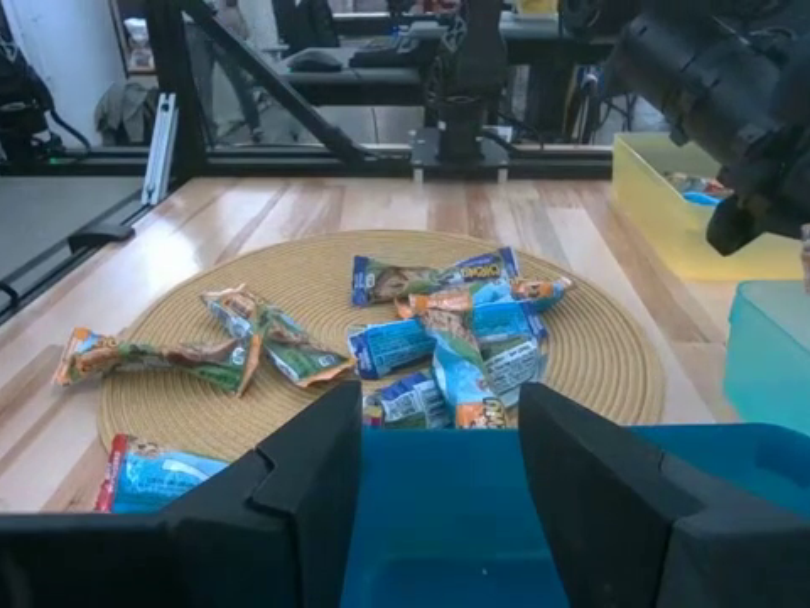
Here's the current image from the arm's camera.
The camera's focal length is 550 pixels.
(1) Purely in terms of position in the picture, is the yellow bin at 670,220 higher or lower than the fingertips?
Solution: The yellow bin at 670,220 is higher in the picture.
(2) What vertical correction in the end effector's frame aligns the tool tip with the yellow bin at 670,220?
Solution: You'd move 4.1cm down.
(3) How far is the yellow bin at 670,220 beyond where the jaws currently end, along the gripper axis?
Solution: I'd say 37.6cm.
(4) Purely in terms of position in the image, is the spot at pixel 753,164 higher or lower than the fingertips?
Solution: The spot at pixel 753,164 is higher in the image.
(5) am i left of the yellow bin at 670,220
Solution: Yes
